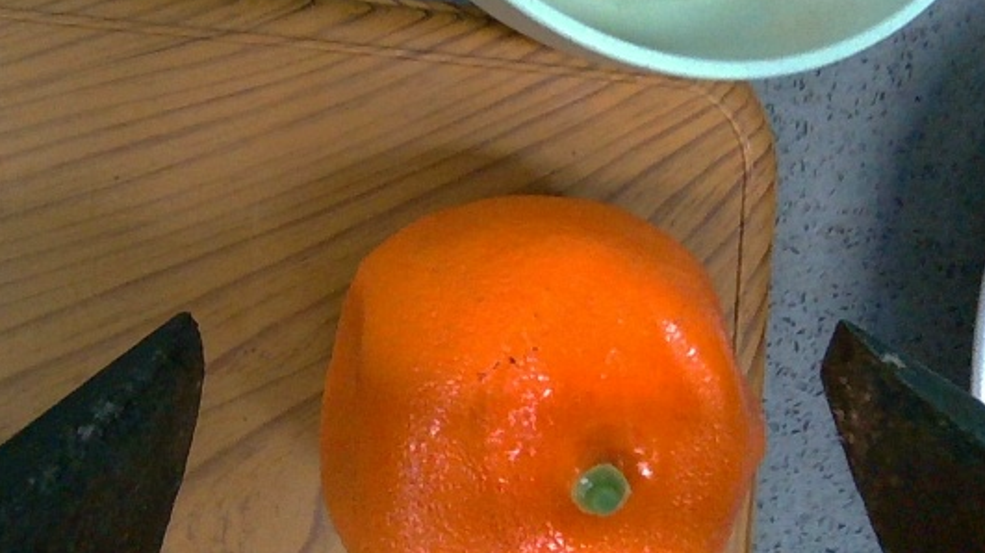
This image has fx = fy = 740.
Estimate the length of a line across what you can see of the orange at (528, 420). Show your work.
Real span ≈ 6.6 cm
Edge pixels: (323, 420), (761, 420)
Span in the image = 761 − 323 = 438 px
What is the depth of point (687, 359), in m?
0.102
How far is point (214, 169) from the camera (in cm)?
14.1
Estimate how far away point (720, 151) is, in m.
0.169
